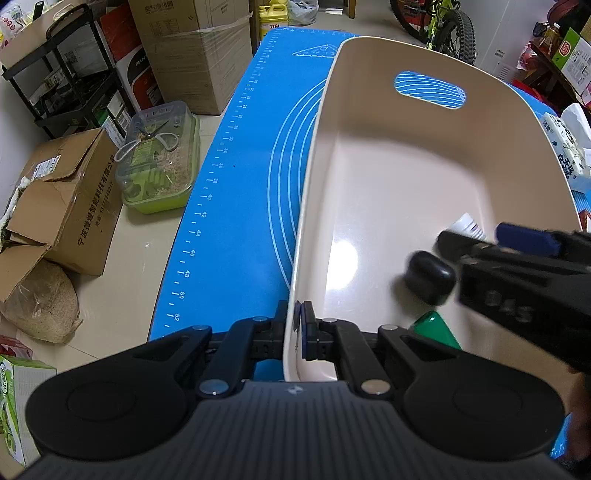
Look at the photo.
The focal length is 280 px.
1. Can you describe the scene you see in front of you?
A large beige plastic basin sits on a blue mat in front of my black gripper, with a few dark objects and something green in or over it. Around the work surface there are cardboard boxes, a clear container with a green base, and part of a bicycle in a cluttered room.
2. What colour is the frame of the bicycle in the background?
The bicycle frame is yellow-green.
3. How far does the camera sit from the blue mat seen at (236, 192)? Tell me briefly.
Estimated at 26.6 centimeters.
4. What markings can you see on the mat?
The mat has white ruler marks with numbers along its edge and white curved lines.
